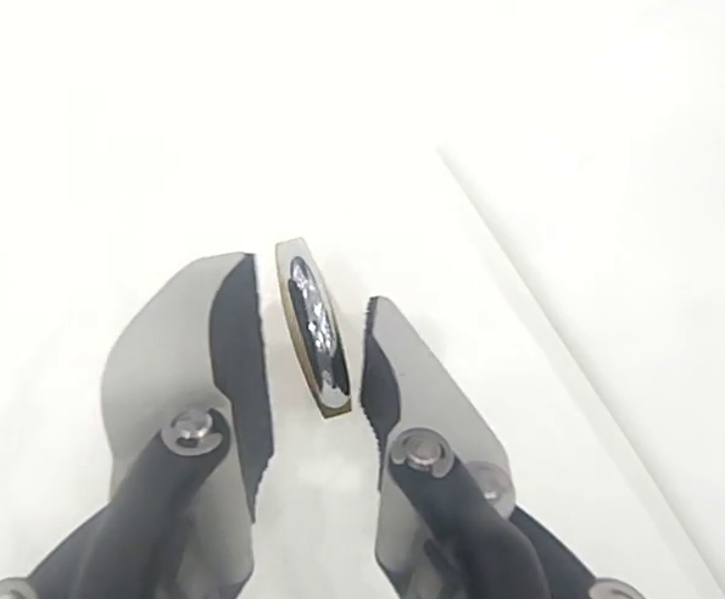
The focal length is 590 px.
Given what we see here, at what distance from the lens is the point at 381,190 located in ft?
0.594

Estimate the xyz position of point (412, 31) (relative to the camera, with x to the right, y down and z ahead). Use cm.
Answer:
(1.6, -8.5, 18.6)

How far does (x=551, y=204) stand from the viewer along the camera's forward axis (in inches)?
7.23

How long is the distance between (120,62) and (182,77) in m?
0.021

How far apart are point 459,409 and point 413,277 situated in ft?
0.270

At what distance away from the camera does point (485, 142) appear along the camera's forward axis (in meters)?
0.184

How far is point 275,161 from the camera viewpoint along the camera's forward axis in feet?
0.591

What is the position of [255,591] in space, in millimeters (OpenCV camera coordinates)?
(-32, 87, 169)

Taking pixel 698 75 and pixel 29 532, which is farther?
pixel 698 75

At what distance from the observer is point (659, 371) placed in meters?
0.181

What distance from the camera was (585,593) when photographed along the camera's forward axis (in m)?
0.082

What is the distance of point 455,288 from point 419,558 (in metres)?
0.103

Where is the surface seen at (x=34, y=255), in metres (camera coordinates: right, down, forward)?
(-0.102, -0.014, 0.173)

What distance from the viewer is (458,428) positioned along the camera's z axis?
0.099 m

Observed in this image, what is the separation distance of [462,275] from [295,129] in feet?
0.224

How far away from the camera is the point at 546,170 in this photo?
0.184 m

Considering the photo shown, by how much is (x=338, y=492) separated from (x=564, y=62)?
15.0cm

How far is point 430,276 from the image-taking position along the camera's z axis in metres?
0.180

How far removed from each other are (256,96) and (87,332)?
3.54 inches
